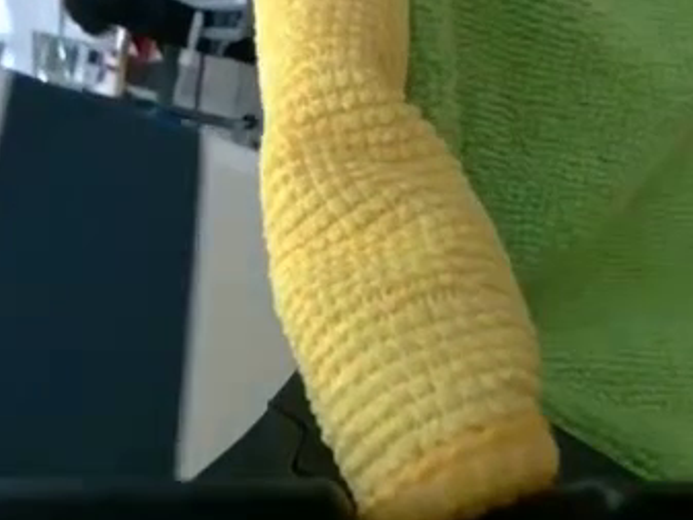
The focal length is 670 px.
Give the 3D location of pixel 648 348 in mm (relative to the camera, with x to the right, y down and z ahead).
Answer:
(55, 16, 124)

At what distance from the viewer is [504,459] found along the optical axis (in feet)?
0.197

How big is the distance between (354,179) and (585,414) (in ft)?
0.226

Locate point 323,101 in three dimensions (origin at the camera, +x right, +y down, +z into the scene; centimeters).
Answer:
(-0.3, -1.7, 7.3)

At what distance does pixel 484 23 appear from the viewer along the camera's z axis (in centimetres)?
10.9

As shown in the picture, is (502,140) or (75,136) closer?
(502,140)

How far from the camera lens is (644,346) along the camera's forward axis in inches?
4.87

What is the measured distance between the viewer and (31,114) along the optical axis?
0.210 meters

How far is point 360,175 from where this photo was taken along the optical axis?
0.231ft

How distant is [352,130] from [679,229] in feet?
0.284

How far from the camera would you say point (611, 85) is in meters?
0.117

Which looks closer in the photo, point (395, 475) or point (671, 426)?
point (395, 475)

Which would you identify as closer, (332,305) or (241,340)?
(332,305)

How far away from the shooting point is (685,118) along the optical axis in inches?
4.87

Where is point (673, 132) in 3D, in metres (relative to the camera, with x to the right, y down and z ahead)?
(0.060, -0.023, 0.123)

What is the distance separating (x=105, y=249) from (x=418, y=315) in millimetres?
165

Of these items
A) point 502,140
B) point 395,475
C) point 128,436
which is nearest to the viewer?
point 395,475

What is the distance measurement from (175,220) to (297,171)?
15.4cm

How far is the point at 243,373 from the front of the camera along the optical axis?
208mm

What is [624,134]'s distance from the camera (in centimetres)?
11.7

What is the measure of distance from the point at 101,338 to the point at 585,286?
5.62 inches

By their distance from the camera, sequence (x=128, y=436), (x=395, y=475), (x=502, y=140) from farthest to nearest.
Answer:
(x=128, y=436) > (x=502, y=140) > (x=395, y=475)

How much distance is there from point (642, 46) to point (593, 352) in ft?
0.182
